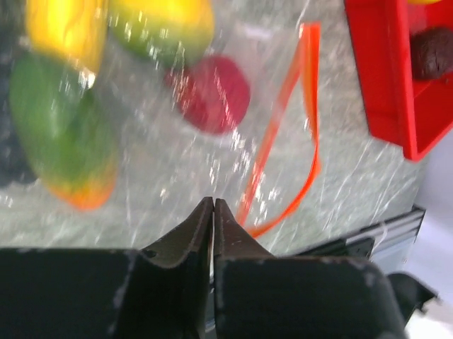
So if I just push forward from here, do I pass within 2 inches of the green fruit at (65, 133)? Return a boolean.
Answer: false
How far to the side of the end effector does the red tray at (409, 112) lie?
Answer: Maybe 22.4 centimeters right.
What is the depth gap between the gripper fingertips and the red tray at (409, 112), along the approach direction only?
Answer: 18.6 centimeters along the approach axis.
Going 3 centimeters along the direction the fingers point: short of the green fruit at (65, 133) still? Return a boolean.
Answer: true
